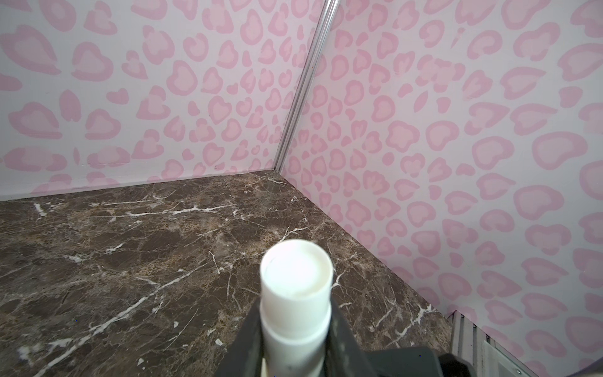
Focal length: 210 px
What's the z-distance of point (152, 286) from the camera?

342 millimetres

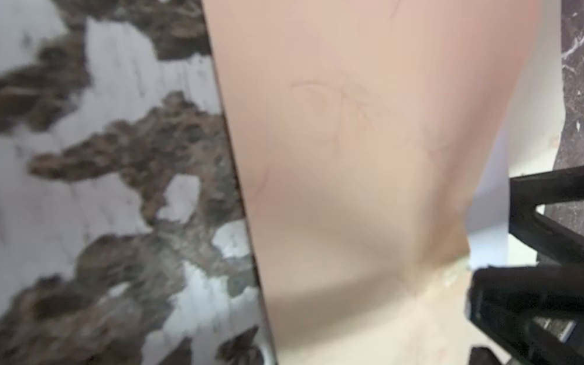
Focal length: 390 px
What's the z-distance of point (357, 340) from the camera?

122 millimetres

